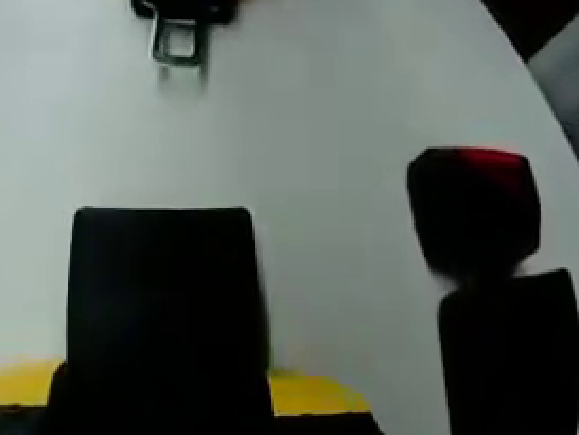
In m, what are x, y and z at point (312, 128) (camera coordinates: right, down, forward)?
(0.010, -0.037, 0.186)

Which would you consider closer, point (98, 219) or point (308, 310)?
point (98, 219)

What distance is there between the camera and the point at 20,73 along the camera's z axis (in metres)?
0.162

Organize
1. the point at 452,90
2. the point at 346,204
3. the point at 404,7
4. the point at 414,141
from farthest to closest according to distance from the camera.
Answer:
the point at 404,7, the point at 452,90, the point at 414,141, the point at 346,204

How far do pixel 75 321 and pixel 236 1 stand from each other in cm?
16.7

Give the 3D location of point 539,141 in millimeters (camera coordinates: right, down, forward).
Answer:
(145, -36, 225)

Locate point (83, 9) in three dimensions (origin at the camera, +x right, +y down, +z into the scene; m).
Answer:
(-0.098, -0.103, 0.188)

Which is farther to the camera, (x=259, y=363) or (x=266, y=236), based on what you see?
(x=266, y=236)

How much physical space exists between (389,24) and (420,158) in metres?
0.103

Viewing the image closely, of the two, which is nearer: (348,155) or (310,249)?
(310,249)

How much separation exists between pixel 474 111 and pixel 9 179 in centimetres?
22.0

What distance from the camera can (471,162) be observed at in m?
0.160

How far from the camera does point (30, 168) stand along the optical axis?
0.476 feet

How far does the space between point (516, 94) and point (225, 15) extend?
0.175 metres

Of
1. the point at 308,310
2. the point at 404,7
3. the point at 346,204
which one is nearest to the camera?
the point at 308,310

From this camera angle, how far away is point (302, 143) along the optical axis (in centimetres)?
18.1

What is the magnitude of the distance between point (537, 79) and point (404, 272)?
193 millimetres

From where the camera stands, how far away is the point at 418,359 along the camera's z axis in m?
0.153

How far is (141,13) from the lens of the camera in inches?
7.41

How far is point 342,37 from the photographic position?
0.719ft

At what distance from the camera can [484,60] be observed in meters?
0.245

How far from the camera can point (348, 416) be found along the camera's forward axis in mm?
91

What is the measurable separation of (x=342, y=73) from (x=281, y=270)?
10.4 cm
